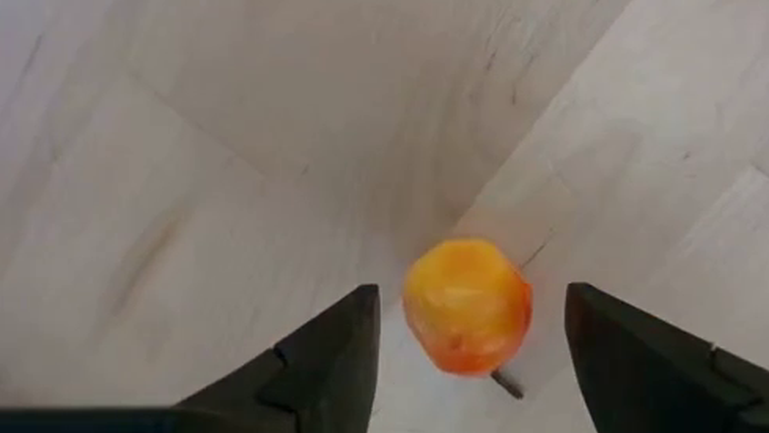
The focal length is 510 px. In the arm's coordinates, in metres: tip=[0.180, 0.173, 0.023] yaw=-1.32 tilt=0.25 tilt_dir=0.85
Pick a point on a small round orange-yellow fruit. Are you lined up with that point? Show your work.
Small round orange-yellow fruit: at (467, 295)
Spot straight below the gripper: (472, 300)
Error right in the image: about -0.002 m
Error up in the image: about 0.001 m
Image right, in the arm's axes = (cos(yaw), sin(yaw)) = (cos(-1.32), sin(-1.32)) = (0.248, -0.969)
Image up, in the arm's axes = (-sin(yaw), cos(yaw)) = (0.969, 0.248)
Move = error right * image right + error up * image up = -0.002 * (0.248, -0.969) + 0.001 * (0.969, 0.248) = (0.000, 0.002) m
New position = tip + move = (0.180, 0.173) + (0.000, 0.002) = (0.180, 0.175) m
Distance to move = sqrt(0.000^2 + 0.002^2) = 0.002 m
Lined up (within 0.02 m)? 0.002 < 0.02, so yes
